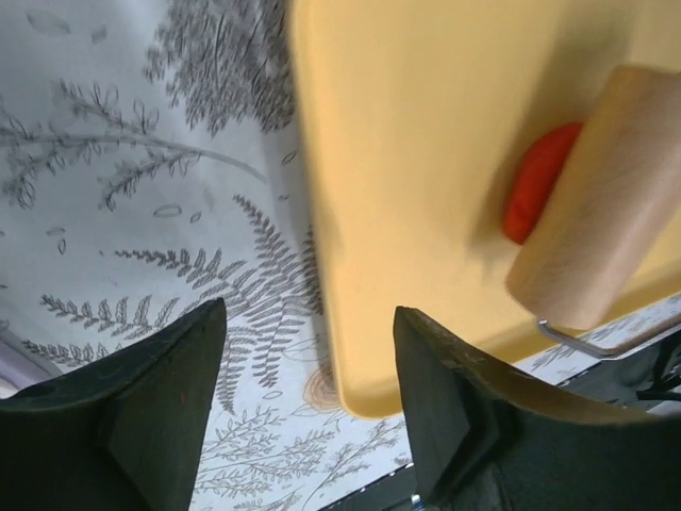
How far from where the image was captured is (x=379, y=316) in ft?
0.70

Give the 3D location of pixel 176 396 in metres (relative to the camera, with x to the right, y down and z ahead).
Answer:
(-0.035, 0.030, 0.095)

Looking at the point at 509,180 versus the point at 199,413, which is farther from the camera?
the point at 509,180

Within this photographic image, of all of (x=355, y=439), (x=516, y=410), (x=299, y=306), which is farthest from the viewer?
(x=355, y=439)

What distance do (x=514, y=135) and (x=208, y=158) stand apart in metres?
0.12

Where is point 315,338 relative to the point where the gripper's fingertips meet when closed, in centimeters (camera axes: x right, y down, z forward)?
(-0.1, 1.7, 5.8)

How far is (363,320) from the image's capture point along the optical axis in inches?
8.29

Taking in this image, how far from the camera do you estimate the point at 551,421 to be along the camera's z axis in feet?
0.18

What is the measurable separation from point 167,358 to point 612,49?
0.20 meters

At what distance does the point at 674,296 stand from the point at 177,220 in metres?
0.34

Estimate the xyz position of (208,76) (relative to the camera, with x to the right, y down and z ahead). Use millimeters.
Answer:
(-38, -52, 130)

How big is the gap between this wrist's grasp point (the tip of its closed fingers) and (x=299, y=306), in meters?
0.04

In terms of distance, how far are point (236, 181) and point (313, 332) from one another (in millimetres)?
83

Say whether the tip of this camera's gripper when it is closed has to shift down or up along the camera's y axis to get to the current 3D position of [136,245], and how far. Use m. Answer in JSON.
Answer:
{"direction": "up", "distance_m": 0.024}

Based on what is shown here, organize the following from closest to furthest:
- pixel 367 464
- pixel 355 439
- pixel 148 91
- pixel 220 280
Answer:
pixel 148 91 → pixel 220 280 → pixel 355 439 → pixel 367 464

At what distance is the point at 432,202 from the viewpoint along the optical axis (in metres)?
0.19

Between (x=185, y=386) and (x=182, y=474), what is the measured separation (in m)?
0.02

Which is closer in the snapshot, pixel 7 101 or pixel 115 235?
pixel 7 101

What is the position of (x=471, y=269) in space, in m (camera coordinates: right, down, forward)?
(0.062, 0.007, 0.222)

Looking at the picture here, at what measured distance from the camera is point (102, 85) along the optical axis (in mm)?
120

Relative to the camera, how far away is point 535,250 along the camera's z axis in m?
0.18

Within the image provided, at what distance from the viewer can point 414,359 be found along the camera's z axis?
119 mm

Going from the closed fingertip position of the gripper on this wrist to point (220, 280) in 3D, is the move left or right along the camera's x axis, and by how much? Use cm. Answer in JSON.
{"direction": "left", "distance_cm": 3.4}

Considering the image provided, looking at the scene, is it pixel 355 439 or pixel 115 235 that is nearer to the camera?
pixel 115 235

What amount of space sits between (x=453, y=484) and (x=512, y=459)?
0.03 metres

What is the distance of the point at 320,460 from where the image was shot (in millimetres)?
264

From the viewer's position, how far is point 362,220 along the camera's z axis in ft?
0.59
